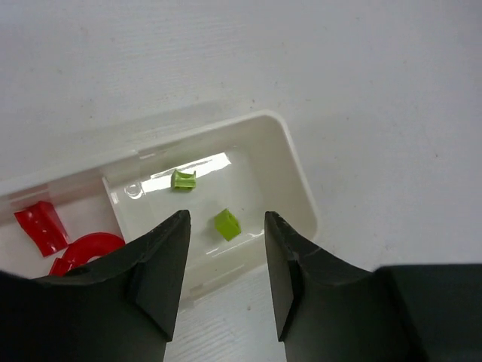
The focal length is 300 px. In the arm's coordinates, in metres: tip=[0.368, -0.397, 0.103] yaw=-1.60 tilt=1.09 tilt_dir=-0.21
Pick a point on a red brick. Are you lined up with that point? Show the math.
Red brick: pixel (41, 227)
Spot straight below the gripper: (199, 224)
Error right in the picture ≈ -0.104 m
Error up in the picture ≈ -0.004 m
Picture right, in the arm's axes = (cos(yaw), sin(yaw)) = (cos(-1.60), sin(-1.60)) = (-0.029, -1.000)
Picture up, in the arm's axes = (-sin(yaw), cos(yaw)) = (1.000, -0.029)
Move = error right × picture right + error up × picture up = -0.104 × (-0.029, -1.000) + (-0.004) × (1.000, -0.029) = (-0.001, 0.104) m
Goal = tip + move = (0.368, -0.397) + (-0.001, 0.104) = (0.367, -0.293) m
Length of the move = √((-0.001)² + 0.104²) = 0.104 m
Lined up (within 0.02 m)? 0.104 ≥ 0.02, so no
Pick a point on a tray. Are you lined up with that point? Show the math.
Tray: pixel (300, 177)
Spot straight below the gripper: (199, 224)
Error right in the picture ≈ 0.058 m
Error up in the picture ≈ 0.030 m
Picture right, in the arm's axes = (cos(yaw), sin(yaw)) = (cos(-1.60), sin(-1.60)) = (-0.029, -1.000)
Picture up, in the arm's axes = (-sin(yaw), cos(yaw)) = (1.000, -0.029)
Move = error right × picture right + error up × picture up = 0.058 × (-0.029, -1.000) + 0.030 × (1.000, -0.029) = (0.028, -0.059) m
Goal = tip + move = (0.368, -0.397) + (0.028, -0.059) = (0.396, -0.456) m
Length of the move = √(0.028² + (-0.059)²) = 0.065 m
Lined up (within 0.02 m)? 0.065 ≥ 0.02, so no
